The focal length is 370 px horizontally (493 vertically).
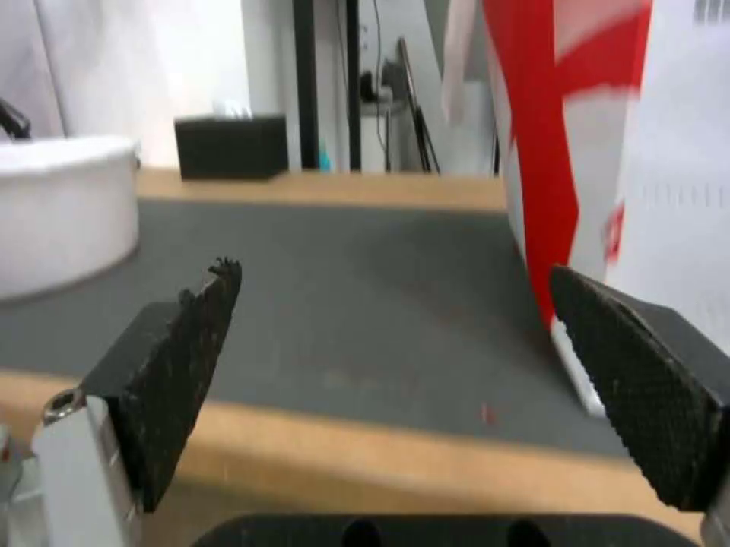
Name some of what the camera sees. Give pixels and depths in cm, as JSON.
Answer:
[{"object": "bowl", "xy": [61, 209], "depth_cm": 35.0}]

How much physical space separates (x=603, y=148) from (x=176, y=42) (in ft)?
3.118

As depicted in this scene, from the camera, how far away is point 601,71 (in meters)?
0.196

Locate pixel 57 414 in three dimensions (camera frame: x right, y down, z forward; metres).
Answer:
(-0.057, 0.020, 0.068)

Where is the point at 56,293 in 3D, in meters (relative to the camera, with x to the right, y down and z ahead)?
(-0.325, 0.018, 0.385)

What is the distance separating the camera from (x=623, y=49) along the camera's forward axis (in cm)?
18.7

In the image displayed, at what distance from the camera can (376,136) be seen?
1.956 meters

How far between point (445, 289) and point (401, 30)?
287.3 cm

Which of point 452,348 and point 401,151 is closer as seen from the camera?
point 452,348

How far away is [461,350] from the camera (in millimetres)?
292

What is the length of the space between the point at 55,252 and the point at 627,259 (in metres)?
0.474

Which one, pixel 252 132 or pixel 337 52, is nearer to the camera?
pixel 252 132

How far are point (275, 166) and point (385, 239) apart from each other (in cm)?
42.9

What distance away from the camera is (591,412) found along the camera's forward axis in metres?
0.227

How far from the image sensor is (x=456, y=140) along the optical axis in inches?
117.60

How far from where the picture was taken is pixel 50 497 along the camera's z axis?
0.059 metres

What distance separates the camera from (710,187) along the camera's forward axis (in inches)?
7.62

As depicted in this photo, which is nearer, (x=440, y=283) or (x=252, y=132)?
(x=440, y=283)
